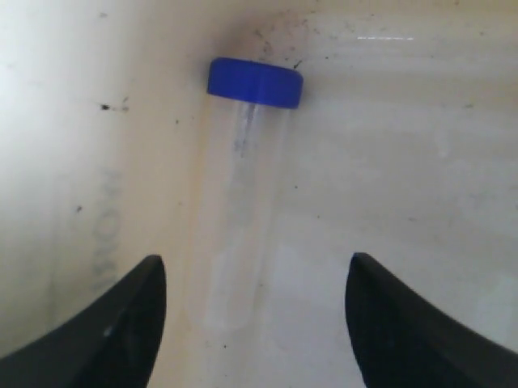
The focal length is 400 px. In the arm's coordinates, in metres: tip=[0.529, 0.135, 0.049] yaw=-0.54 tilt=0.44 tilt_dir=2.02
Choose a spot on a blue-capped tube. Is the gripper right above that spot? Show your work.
Blue-capped tube: pixel (247, 186)
Where the gripper would land: (296, 243)
Gap right in the picture ≈ -0.021 m
Gap up in the picture ≈ 0.022 m
Picture right, in the arm's axes = (cos(yaw), sin(yaw)) = (cos(-0.54), sin(-0.54)) = (0.858, -0.514)
Picture up, in the arm's axes = (-sin(yaw), cos(yaw)) = (0.514, 0.858)
Move = gap right × picture right + gap up × picture up = -0.021 × (0.858, -0.514) + 0.022 × (0.514, 0.858) = (-0.007, 0.030) m
Target = tip + move = (0.529, 0.135) + (-0.007, 0.030) = (0.522, 0.165) m
Distance to move = √((-0.007)² + 0.030²) = 0.031 m
Lined up (within 0.02 m)? 0.031 ≥ 0.02, so no
